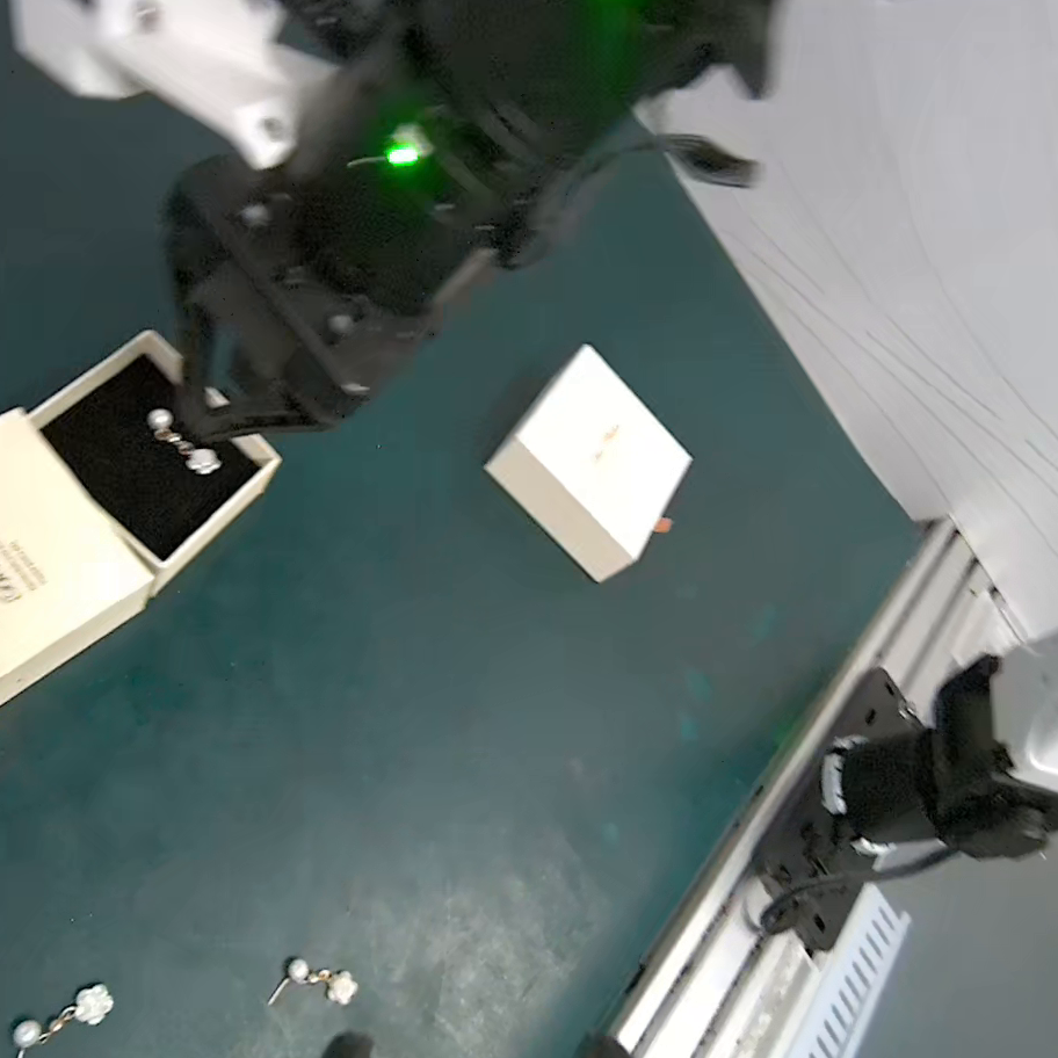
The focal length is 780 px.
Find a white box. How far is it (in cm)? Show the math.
Pixel: (586, 464)
Opposite edges: (534, 404), (654, 524)
Size in pixels = √((654 − 534)² + (524 − 404)²) = 170 px
Actual size ≈ 9.1 cm
Distance from the camera = focal length × actual size ÷ size in pixels = 780 × 9.1 ÷ 170 = 41.8 cm
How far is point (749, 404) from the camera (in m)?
0.575
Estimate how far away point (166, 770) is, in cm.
31.3
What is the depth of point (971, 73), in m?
0.509
